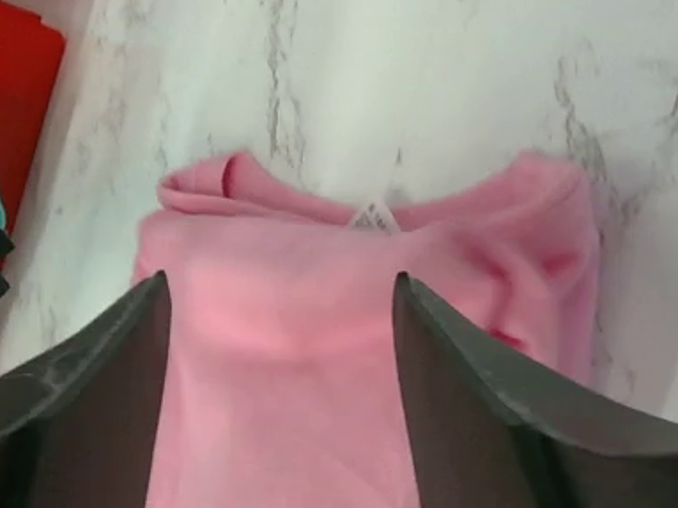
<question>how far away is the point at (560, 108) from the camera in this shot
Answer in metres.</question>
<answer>It's roughly 0.217 m from the lens.</answer>
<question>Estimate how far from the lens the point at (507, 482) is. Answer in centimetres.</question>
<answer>7.9 cm.</answer>
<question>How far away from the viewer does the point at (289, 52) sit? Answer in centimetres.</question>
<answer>It's about 31.6 cm away.</answer>
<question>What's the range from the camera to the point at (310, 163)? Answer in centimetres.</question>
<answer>It's 29.5 cm away.</answer>
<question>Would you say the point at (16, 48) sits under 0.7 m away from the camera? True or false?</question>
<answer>true</answer>
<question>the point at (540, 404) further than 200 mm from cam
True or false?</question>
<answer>false</answer>
